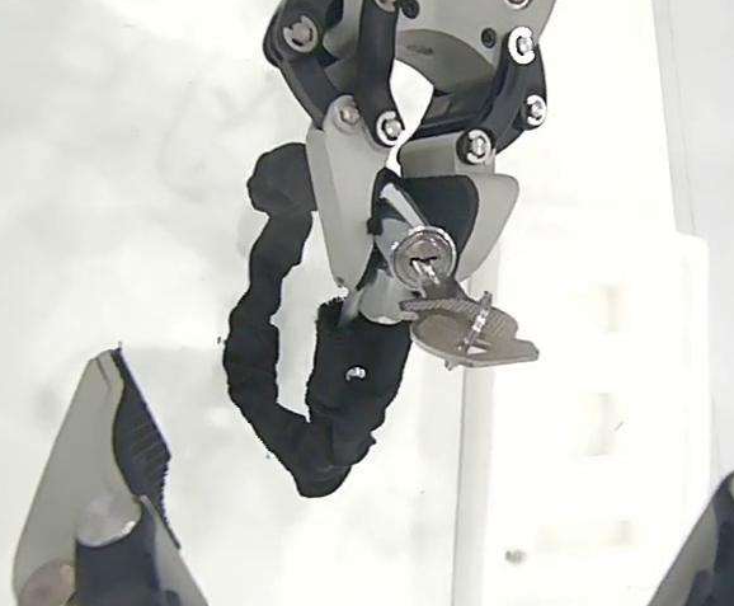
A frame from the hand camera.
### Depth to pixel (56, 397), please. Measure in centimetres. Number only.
37.6

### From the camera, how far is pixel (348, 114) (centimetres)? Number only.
17.3

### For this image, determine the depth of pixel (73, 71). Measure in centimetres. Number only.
39.4

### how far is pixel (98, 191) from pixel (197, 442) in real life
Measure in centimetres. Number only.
16.5

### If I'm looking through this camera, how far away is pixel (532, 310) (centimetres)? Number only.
43.6

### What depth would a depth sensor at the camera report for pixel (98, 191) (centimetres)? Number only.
39.2

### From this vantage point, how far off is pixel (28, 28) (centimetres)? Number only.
38.9

